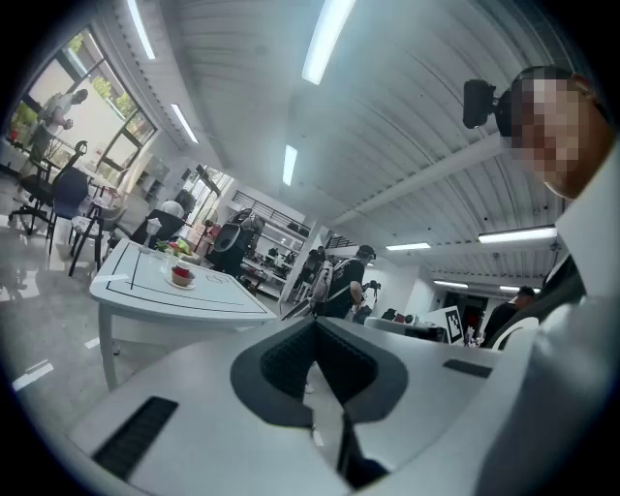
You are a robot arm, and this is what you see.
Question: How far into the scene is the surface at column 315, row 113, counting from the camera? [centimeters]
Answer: The depth is 151.4 centimeters.

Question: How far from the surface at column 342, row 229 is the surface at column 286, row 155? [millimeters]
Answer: roughly 2967 millimeters

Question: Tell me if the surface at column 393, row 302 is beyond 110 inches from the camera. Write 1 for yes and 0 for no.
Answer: 1

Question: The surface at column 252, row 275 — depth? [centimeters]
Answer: Roughly 251.7 centimeters.

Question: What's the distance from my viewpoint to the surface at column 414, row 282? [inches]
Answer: 165.3 inches or so.

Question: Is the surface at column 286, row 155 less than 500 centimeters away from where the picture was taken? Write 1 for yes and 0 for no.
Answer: 1

